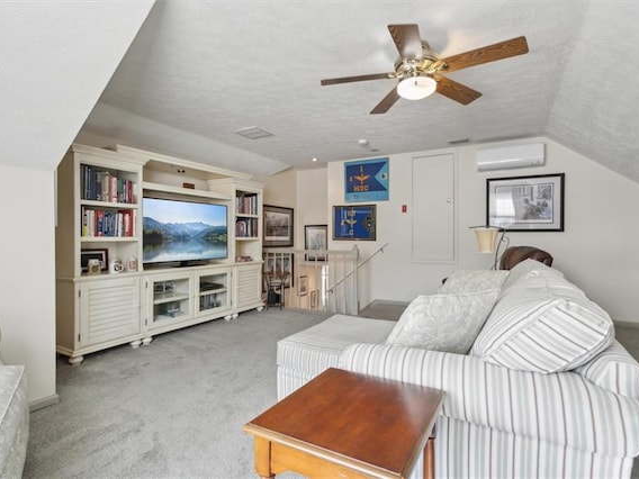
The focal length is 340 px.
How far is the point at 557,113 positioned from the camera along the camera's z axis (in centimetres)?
339

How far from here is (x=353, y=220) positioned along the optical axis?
18.5ft

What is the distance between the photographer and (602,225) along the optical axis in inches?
162

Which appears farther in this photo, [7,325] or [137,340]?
[137,340]

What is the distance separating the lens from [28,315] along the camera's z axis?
2.11 metres

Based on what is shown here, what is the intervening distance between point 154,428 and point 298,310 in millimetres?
3041

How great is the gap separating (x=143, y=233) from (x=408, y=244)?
363 cm

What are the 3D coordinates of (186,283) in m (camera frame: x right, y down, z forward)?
(-1.56, 0.52, 3.96)

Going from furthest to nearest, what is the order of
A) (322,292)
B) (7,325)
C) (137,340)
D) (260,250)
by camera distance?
(322,292) > (260,250) > (137,340) > (7,325)

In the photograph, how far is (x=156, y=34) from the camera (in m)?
2.09

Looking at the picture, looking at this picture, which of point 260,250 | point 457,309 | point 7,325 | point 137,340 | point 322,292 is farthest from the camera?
point 322,292

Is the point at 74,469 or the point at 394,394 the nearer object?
the point at 394,394

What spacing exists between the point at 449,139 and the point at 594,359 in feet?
12.6

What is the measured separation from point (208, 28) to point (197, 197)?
2.71 meters

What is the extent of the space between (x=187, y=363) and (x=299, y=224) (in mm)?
4095

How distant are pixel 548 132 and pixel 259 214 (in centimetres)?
385

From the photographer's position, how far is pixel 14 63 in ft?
5.35

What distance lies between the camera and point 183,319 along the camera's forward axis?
151 inches

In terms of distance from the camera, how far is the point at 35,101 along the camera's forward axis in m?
1.83

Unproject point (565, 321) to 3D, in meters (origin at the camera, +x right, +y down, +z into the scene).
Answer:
(0.79, 0.26, 1.08)

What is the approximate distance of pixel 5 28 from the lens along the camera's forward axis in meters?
1.49

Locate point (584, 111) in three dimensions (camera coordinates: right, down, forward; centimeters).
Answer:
(238, -115, 302)

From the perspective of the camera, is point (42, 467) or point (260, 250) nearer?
point (42, 467)
